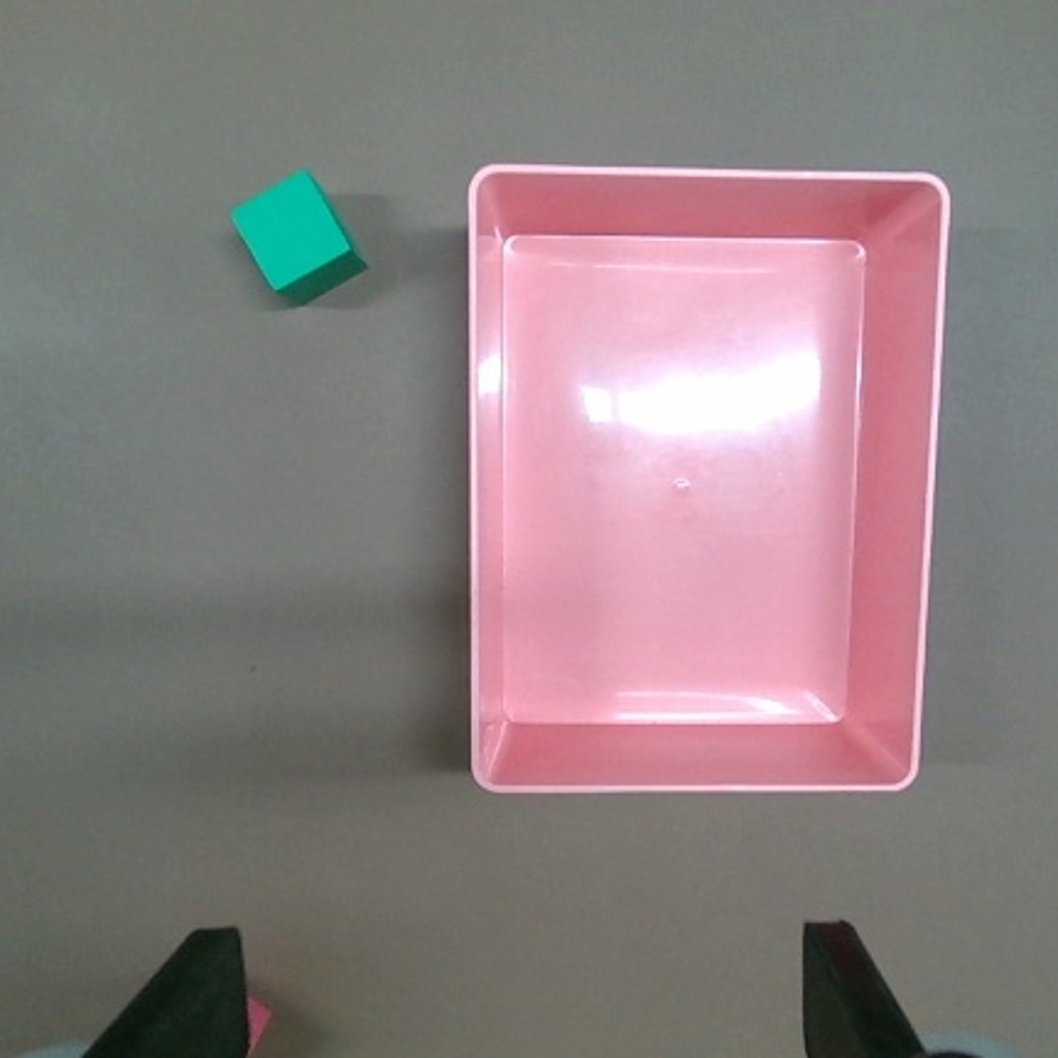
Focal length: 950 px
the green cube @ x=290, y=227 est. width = 0.049 meters.
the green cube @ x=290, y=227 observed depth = 0.508 meters.
